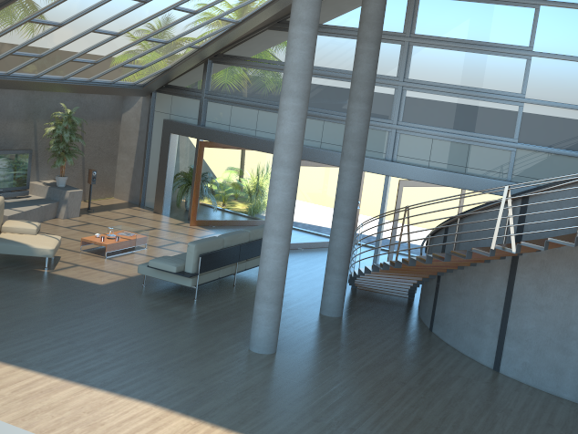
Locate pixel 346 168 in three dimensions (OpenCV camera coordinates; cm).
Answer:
(91, -77, 1267)

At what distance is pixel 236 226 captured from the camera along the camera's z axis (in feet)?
63.6

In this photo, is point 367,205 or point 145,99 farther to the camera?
point 367,205

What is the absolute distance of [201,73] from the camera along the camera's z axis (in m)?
19.0

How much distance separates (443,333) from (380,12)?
5055mm

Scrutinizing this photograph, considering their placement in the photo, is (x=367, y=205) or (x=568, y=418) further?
(x=367, y=205)

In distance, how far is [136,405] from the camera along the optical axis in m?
8.98

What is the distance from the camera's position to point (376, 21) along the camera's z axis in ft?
40.2

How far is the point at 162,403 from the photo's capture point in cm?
910

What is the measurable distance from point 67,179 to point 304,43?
10714mm

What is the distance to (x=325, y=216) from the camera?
59.3 feet

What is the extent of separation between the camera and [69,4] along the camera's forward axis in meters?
13.1

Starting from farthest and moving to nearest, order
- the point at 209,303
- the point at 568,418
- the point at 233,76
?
the point at 233,76
the point at 209,303
the point at 568,418

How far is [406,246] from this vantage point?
16517 mm

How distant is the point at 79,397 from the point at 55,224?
8765 mm

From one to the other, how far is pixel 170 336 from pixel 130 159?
10168 millimetres

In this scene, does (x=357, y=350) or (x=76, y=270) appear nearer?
(x=357, y=350)

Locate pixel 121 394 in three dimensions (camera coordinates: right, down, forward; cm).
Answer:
(-186, 198, 922)

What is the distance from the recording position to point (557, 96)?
15069 millimetres

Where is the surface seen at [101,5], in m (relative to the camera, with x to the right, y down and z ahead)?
(-3.08, -3.50, 13.45)

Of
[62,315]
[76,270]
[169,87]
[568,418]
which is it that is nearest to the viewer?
[568,418]

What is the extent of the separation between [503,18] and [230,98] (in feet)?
21.0

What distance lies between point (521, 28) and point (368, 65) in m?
4.45
